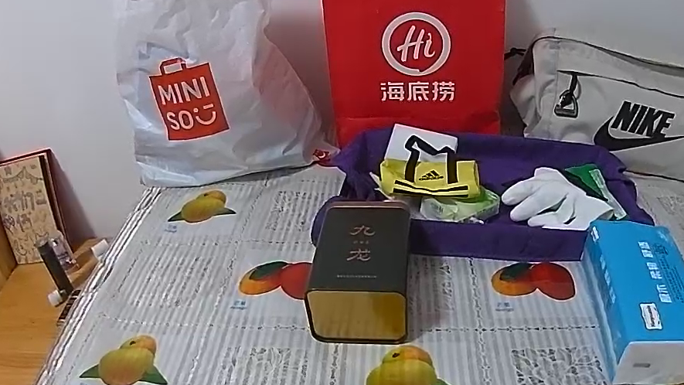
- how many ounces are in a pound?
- 16 ounces
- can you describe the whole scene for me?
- a cover printed with fruit is spread out, with shopping bags and a nike bag lined up along the wall at the back. in front of them is a purple container holding a glove, a little yellow bag and other bits, with a dark tin and a blue pack nearby. off to the left there's a wooden surface with a few small bottles or tubes on it.
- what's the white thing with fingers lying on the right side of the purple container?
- it's a white glove.
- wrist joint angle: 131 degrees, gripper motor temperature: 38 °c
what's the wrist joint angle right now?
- the wrist joint is at 131 degrees.
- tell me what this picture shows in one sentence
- a fruit-patterned surface with several branded bags, a purple bin of small items, a dark tin and a blue pack on it.
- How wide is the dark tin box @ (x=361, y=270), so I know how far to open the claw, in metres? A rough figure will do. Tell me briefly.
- A gripper closing on the dark tin box @ (x=361, y=270) needs an opening of about 0.08 meters.
